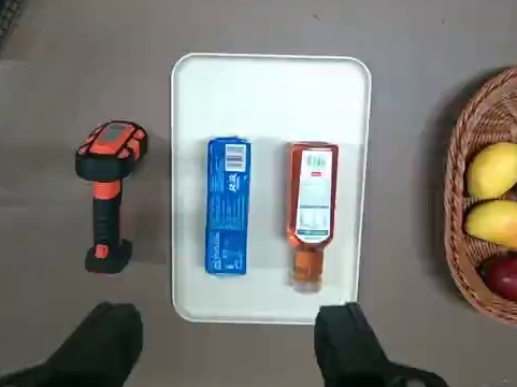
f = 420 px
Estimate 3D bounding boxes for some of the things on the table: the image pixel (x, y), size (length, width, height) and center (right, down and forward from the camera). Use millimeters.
orange black barcode scanner: [113, 151]; [188, 66, 92]; [-187, 2, 541] mm

